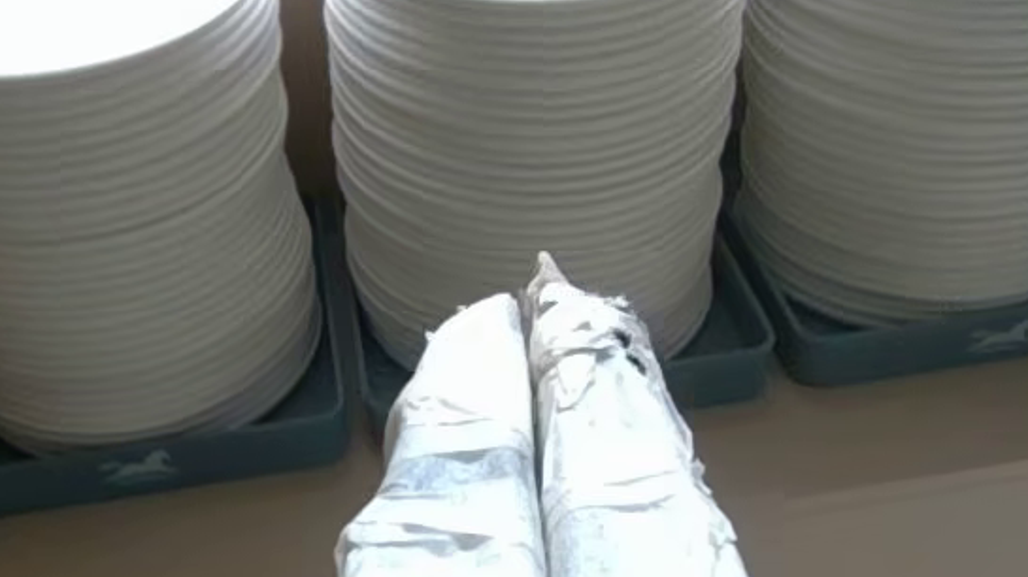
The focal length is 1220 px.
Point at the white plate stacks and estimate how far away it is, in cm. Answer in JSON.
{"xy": [536, 83], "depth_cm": 60.4}
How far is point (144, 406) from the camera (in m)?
0.707
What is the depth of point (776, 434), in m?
0.733
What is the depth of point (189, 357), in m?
0.701
